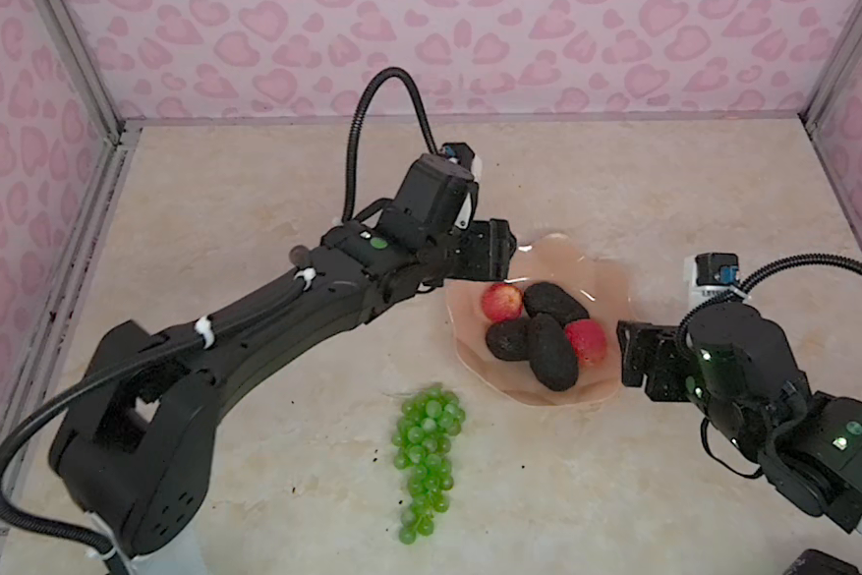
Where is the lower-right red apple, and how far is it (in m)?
(590, 343), 0.900 m
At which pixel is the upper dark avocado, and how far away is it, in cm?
(507, 339), 91.6 cm
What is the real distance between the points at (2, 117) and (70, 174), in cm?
19.5
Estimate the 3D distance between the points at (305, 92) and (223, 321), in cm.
75.8
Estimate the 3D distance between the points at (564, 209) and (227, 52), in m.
0.584
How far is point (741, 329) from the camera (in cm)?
57.5
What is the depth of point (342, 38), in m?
1.151
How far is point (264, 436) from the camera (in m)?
0.892
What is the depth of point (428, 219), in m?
0.681
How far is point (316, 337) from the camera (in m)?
0.586
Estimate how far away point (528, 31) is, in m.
1.144
